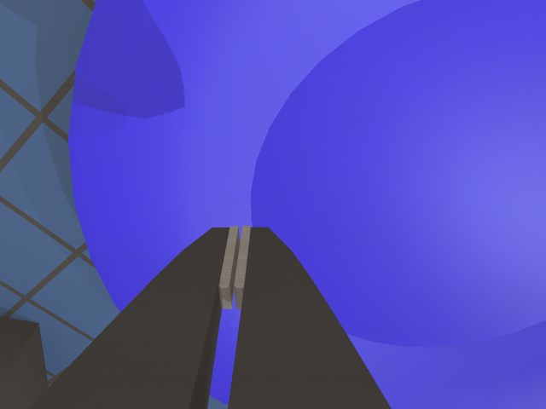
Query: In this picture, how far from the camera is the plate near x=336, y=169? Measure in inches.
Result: 5.5 inches.
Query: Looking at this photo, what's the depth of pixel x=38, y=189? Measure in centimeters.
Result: 15.4 centimeters.
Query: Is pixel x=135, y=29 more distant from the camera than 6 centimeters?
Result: Yes.
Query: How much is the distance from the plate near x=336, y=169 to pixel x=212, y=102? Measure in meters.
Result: 0.048 meters.
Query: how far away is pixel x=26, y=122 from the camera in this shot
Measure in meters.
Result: 0.140 meters.
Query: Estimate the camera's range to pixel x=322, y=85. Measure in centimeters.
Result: 12.4 centimeters.
